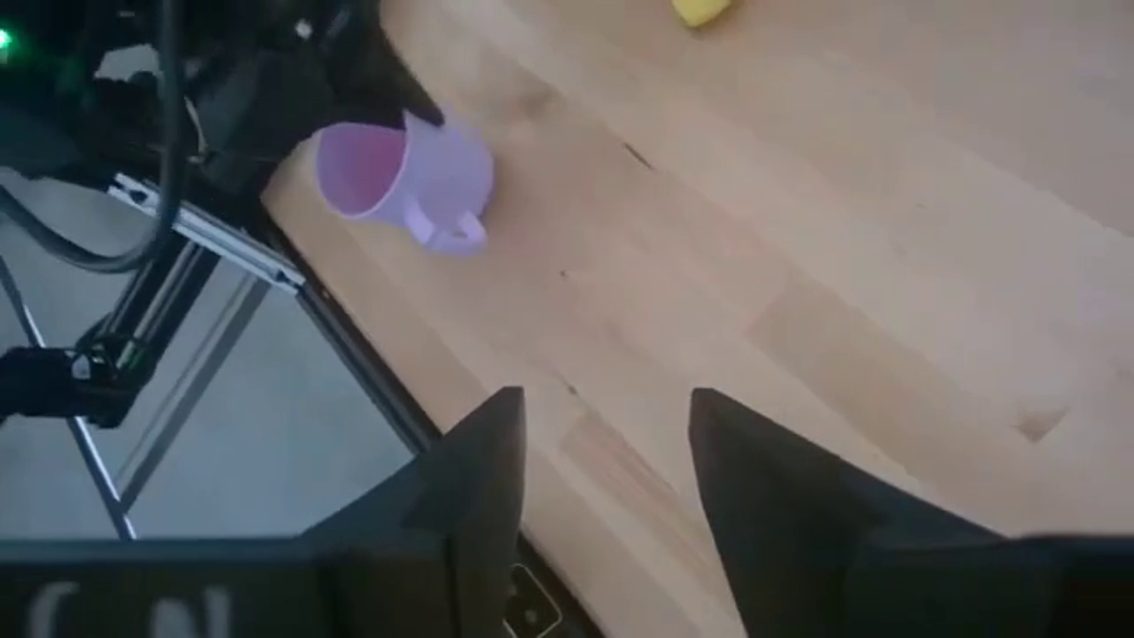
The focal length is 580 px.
In the real world, how wide is the mug (centimeters)? Leave out the unit.
Answer:
6.5
In this picture, how far from the camera is the mug (centimeters)? Leave out the unit.
Answer:
33.9
